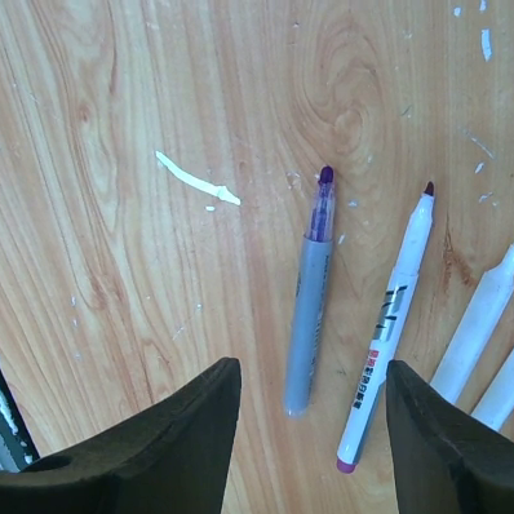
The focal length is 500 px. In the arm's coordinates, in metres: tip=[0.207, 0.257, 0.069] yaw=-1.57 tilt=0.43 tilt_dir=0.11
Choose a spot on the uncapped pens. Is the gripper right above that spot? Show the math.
Uncapped pens: pixel (389, 322)
Going straight down, the gripper lands at: (322, 306)
Error right in the picture ≈ 0.025 m
Error up in the picture ≈ -0.005 m
Picture right, in the arm's axes = (cos(yaw), sin(yaw)) = (cos(-1.57), sin(-1.57)) = (0.001, -1.000)
Picture up, in the arm's axes = (-sin(yaw), cos(yaw)) = (1.000, 0.001)
Move = error right * picture right + error up * picture up = 0.025 * (0.001, -1.000) + (-0.005) * (1.000, 0.001) = (-0.005, -0.025) m
Target = tip + move = (0.207, 0.257) + (-0.005, -0.025) = (0.202, 0.232) m
Distance to move = sqrt((-0.005)^2 + (-0.025)^2) = 0.025 m
Lined up (within 0.02 m)? 0.025 >= 0.02, so no
